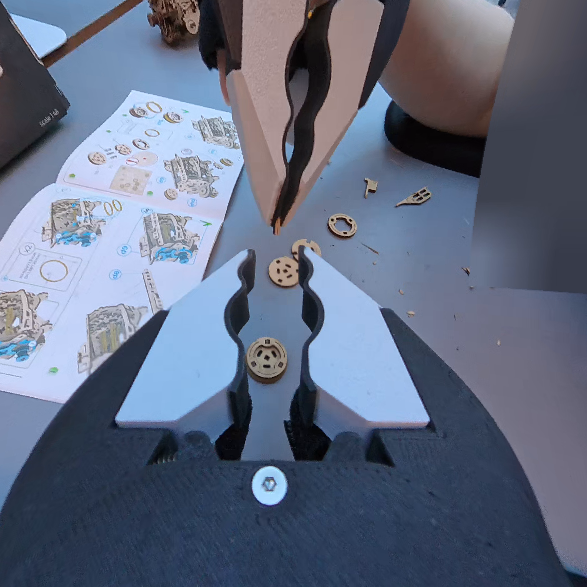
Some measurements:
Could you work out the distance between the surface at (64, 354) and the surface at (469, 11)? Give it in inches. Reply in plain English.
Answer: It comes to 15.6 inches.
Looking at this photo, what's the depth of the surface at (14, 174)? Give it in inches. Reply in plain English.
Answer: 8.9 inches from the camera.
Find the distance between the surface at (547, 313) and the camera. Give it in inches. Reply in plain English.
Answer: About 10.2 inches from the camera.
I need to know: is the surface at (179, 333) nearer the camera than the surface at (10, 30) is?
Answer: Yes.
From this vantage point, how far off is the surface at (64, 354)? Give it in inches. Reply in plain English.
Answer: 6.9 inches or so.
